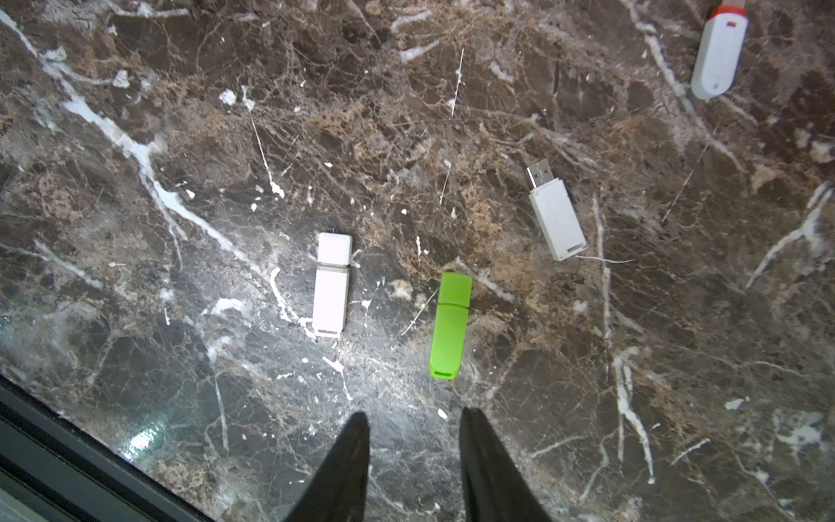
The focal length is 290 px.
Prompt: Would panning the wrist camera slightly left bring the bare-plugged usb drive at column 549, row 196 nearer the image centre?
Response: No

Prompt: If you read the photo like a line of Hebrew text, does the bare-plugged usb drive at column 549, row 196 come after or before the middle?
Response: Before

